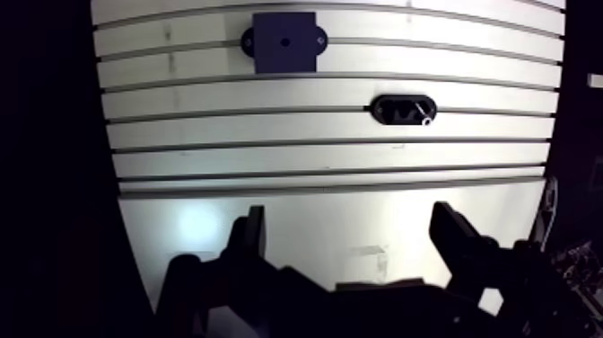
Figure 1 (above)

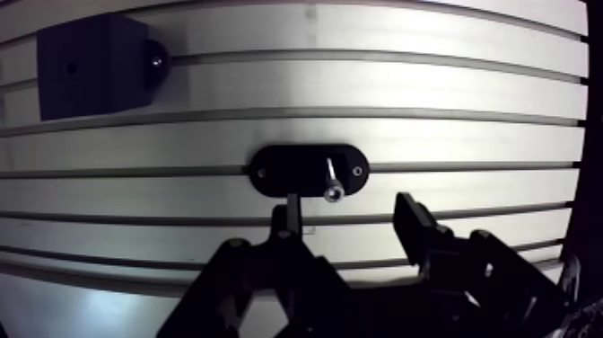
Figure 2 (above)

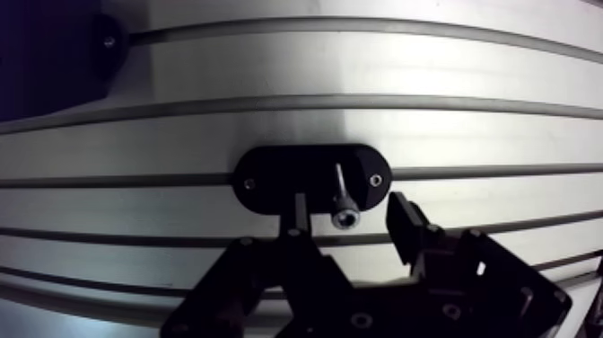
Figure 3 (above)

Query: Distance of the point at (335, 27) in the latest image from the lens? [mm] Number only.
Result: 204
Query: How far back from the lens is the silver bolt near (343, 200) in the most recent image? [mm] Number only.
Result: 184
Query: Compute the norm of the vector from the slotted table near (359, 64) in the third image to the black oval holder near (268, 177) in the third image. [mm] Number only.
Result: 92
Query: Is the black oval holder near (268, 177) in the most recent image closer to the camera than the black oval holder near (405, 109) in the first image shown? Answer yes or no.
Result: yes
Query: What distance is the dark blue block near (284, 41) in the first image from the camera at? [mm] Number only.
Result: 388
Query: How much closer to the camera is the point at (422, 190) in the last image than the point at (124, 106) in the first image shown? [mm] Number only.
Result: 245
